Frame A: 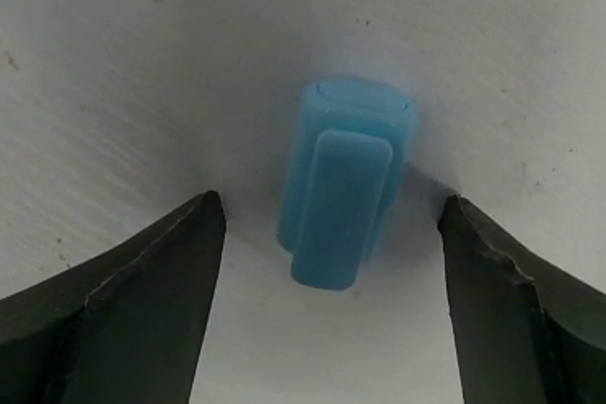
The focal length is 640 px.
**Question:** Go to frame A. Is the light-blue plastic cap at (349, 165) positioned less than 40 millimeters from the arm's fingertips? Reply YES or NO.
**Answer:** YES

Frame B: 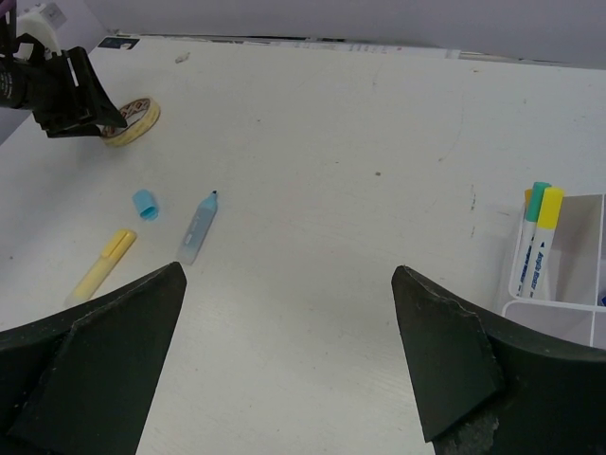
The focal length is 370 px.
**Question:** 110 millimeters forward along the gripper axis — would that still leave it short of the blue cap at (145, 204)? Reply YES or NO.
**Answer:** YES

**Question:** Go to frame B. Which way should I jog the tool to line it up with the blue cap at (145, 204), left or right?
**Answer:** The answer is left.

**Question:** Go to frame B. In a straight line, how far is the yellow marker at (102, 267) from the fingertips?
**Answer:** About 402 millimeters straight-line.

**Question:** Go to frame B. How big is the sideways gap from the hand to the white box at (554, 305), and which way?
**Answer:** Just about 176 millimeters to the right.

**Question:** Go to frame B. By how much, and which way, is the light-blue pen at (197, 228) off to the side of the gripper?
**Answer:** That's 125 millimeters to the left.

